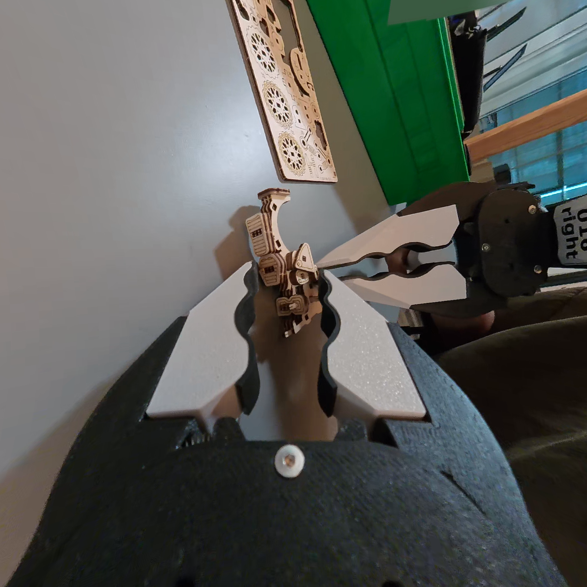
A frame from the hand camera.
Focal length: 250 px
Query: Report the depth value at the point at [4, 429]. [centimetres]
Result: Roughly 7.2 cm from the viewpoint.
Query: For this image, determine the depth of the point at [227, 411]. [centimetres]
Result: It's 6.8 cm away.
Query: Is the point at [179, 577] more in the foreground than the point at [424, 373]?
Result: yep
Query: Is the point at [394, 104] less than 60 cm away from where the picture was taken?
Result: yep
Query: Which sits in front relative to the camera, the point at [457, 397] or the point at [93, 178]?
Result: That would be the point at [457, 397].
Query: Please give distance of the point at [93, 178] from the point at [457, 397]. [centimetres]
Result: Roughly 14.6 cm.
